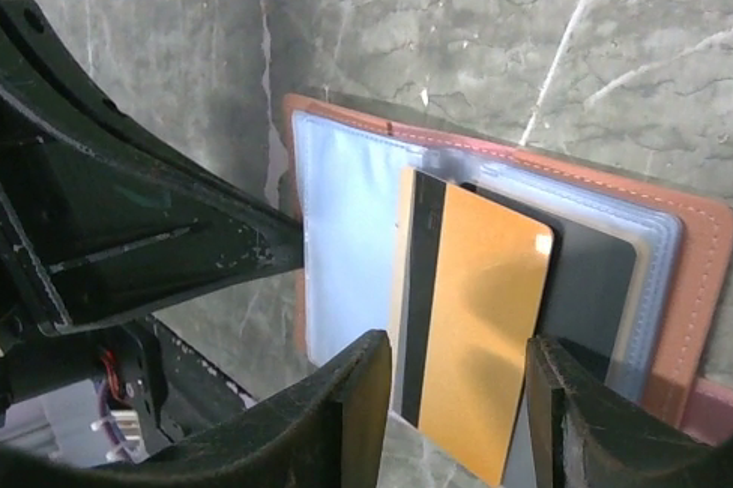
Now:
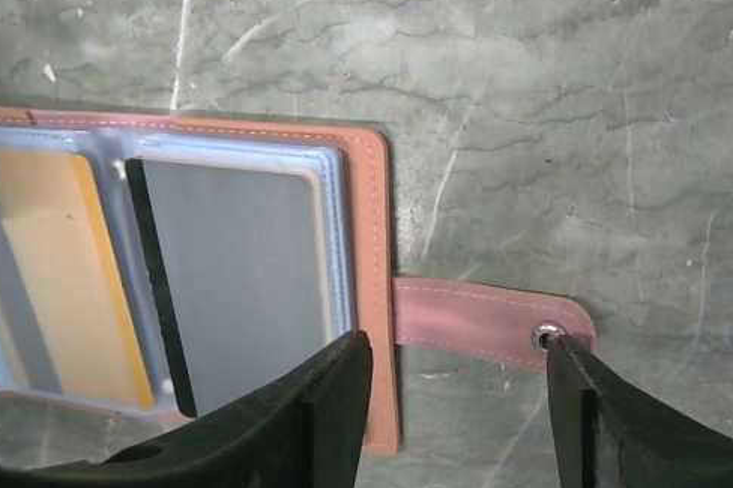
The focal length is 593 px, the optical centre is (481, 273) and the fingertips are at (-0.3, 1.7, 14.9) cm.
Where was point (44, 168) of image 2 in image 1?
[392, 177]
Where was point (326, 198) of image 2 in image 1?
[651, 270]
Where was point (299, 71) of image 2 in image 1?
[666, 126]
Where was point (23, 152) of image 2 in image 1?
[377, 158]
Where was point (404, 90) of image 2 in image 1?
out of view
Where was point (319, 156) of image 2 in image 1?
[659, 224]
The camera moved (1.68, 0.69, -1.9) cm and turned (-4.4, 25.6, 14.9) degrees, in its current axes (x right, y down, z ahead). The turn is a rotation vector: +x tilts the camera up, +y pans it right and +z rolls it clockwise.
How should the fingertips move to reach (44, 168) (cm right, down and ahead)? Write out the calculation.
Same point in image 1: (392, 177)
Lens distortion: small
Corrected for the turn = (392, 177) rotated by (4.4, -25.6, -14.9) degrees = (42, 176)
Shift in y = 176 − 168 = 8 px, too small to triangulate
Depth ≈ 15.9 cm
Right of the camera ≈ -11.9 cm
Down from the camera ≈ -2.9 cm
From the fingertips = (right, down, depth) − fingertips = (-11.9, -2.9, 15.9) − (-0.3, 1.7, 14.9) = (-11.6, -4.6, 1.0) cm
Would the fingertips close on that exact spot? no
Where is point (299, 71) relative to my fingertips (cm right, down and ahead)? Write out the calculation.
Same point in image 1: (666, 126)
Lens distortion: small
Corrected for the turn = (666, 126) rotated by (4.4, -25.6, -14.9) degrees = (349, 72)
Shift in x = 349 − 299 = 50 px
Pixels from centre = 349 − 481 = -132 px
Depth = (focal length × move right − pixels from centre × move ahead) / shift = (593 × 1.68 − (-132) × (-1.9)) / 50 = (996.24 − 250.8) / 50 = 745.44 / 50 = 14.9 cm
Right of the camera = (x − centre x) × depth / focal length = (299 − 481) × 14.9 / 593 = -4.6 cm
Down from the camera = (y − centre y) × depth / focal length = (71 − 273) × 14.9 / 593 = -5.1 cm
From the fingertips = (right, down, depth) − fingertips = (-4.6, -5.1, 14.9) − (-0.3, 1.7, 14.9) = (-4.3, -6.8, 0.0) cm
Would the fingertips close on that exact spot? no
